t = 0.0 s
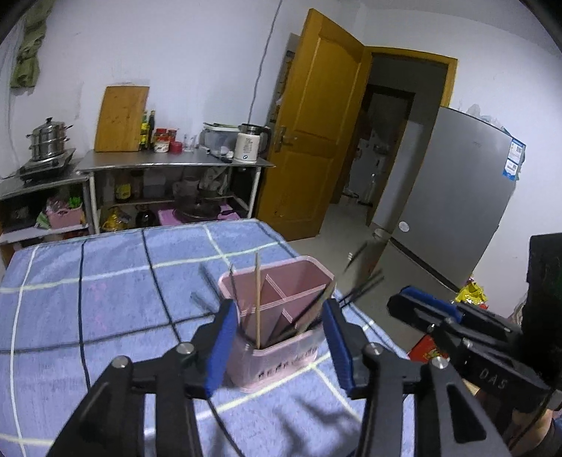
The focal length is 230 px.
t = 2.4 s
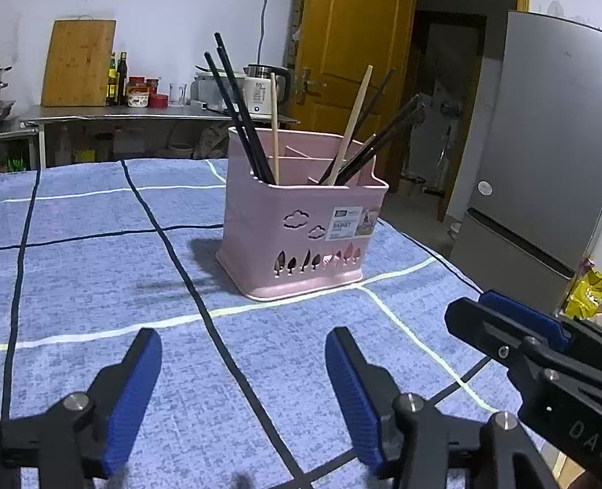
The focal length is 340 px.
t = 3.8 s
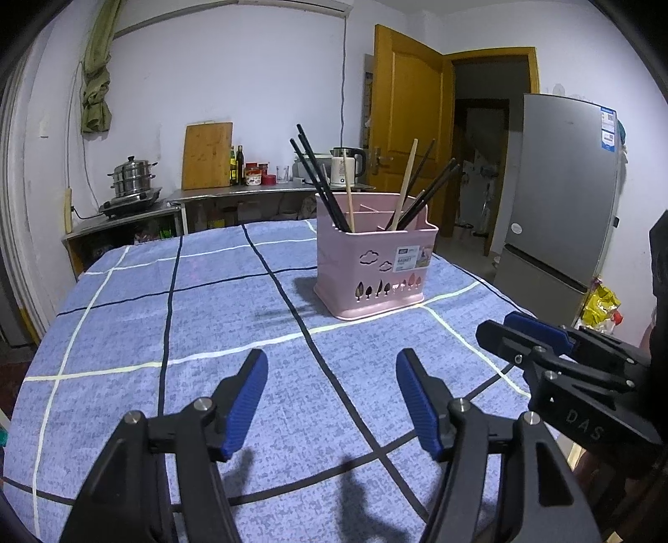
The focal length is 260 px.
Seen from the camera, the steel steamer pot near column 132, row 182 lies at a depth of 967 millimeters.
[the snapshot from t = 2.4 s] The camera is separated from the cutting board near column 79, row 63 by 1153 millimeters.
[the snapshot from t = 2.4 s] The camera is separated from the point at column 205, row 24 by 1463 millimeters.
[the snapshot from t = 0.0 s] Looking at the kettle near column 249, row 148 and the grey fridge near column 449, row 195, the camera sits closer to the grey fridge.
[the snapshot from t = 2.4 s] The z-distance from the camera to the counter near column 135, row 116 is 1096 millimeters.
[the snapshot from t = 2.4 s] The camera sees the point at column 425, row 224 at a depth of 2874 millimeters.
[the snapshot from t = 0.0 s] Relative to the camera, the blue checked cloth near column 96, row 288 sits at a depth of 310 millimeters.
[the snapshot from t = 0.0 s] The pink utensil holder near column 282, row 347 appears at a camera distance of 220 millimeters.
